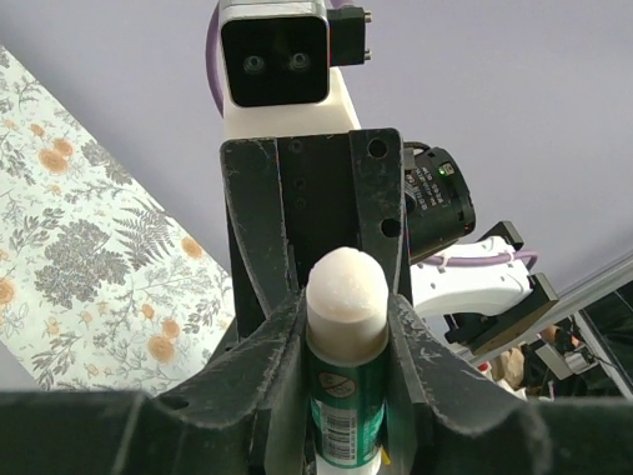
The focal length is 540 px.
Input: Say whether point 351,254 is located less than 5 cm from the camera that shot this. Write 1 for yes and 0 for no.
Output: 0
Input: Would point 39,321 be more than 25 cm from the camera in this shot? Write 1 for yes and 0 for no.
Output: 1
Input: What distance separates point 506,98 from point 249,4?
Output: Estimated: 63.9 cm.
